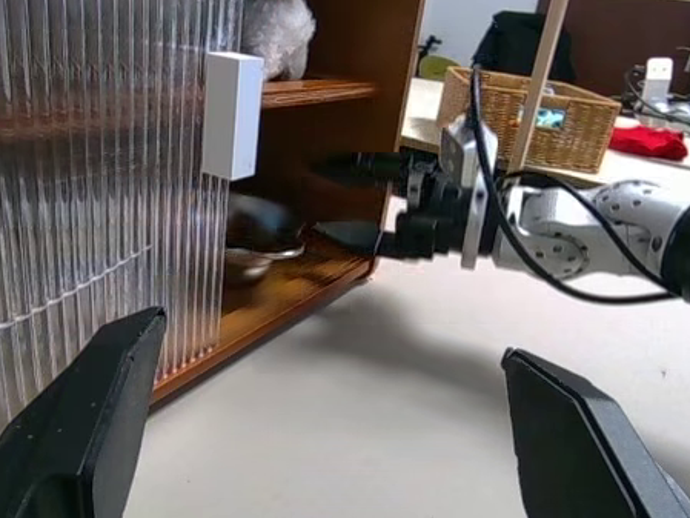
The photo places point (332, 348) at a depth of 0.412m.
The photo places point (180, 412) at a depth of 0.323m.
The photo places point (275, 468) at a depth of 0.297m.
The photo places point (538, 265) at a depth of 0.406m.
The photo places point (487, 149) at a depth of 0.416m.
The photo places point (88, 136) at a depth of 0.236m.
